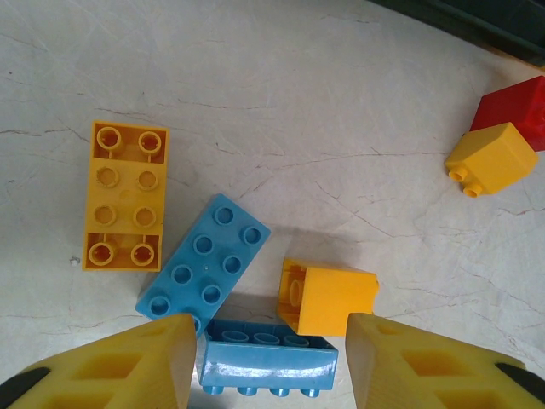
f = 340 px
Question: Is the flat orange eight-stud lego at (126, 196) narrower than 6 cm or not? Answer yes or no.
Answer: yes

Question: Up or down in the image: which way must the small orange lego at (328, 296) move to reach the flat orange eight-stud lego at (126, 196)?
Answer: up

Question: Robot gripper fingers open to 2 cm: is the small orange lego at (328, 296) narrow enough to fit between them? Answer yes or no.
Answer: no

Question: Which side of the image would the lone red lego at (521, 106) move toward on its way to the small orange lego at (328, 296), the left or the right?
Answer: left

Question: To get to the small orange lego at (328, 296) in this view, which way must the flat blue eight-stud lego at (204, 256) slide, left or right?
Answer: right

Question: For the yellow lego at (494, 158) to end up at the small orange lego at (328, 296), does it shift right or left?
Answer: left

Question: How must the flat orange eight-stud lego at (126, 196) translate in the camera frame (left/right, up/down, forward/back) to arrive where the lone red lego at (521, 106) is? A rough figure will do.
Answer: right: 21 cm, up: 5 cm, forward: 5 cm

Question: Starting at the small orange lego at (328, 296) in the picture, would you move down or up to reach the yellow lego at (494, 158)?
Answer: up

